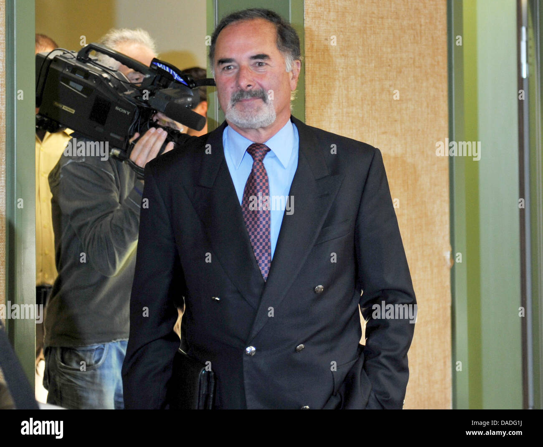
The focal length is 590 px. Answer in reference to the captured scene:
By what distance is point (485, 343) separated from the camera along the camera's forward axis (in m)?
2.72

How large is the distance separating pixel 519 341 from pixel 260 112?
1890 millimetres

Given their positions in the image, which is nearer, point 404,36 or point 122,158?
point 122,158

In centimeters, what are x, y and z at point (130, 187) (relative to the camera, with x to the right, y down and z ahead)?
(-49, -12, 203)

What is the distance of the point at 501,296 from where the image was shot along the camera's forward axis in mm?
2752

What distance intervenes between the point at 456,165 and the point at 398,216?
0.38 m

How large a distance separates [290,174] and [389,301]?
0.44m

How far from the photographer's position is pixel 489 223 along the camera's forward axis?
8.96 ft

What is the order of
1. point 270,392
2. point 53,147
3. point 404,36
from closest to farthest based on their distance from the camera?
point 270,392
point 53,147
point 404,36

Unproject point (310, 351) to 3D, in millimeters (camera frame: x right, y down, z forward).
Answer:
(101, 334, 1537)

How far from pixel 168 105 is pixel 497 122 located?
159 centimetres

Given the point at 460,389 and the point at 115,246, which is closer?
the point at 115,246

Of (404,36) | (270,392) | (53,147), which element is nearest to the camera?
(270,392)

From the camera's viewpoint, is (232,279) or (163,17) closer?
(232,279)

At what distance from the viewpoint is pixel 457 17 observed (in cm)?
263

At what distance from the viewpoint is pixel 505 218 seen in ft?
9.09

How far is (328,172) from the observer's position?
1.62 meters

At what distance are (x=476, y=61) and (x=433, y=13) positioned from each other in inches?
12.8

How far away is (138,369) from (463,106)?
6.09 feet

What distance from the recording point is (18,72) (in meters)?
1.90

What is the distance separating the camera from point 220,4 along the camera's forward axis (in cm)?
217

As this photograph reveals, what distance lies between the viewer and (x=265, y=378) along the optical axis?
59.8 inches

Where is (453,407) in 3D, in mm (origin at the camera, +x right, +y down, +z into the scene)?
(809, 822, 2619)
